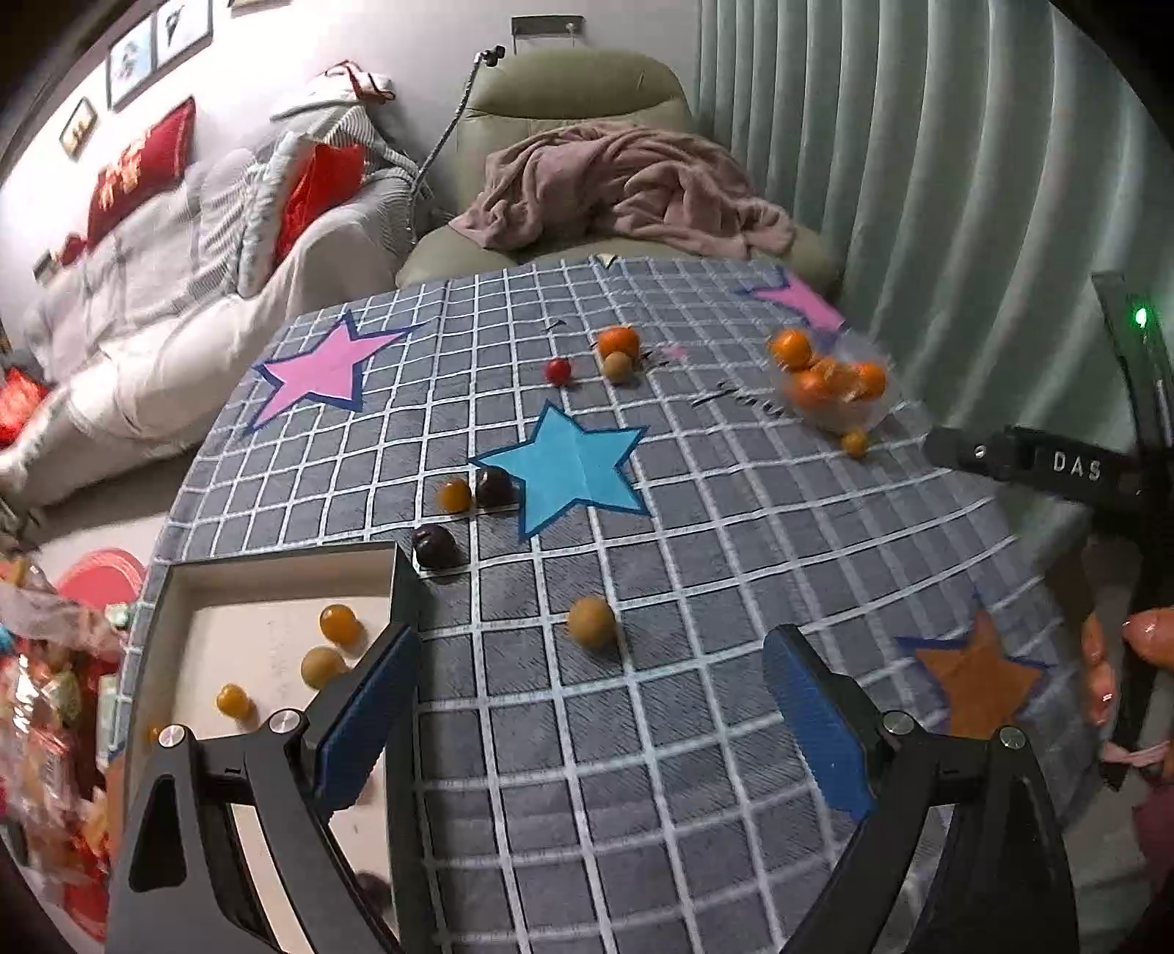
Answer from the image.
For grasp planning: is the width of the tan fruit at 591,621 more than 1.4 centimeters? Reply YES or NO.
Answer:
YES
In the camera view, which way is the tray at 408,587 from the tan fruit at 591,621: left or right?
Answer:
left
Assuming the tan fruit at 591,621 stays put, should the blue star be carried down or up in the picture to reach it?
Answer:
down
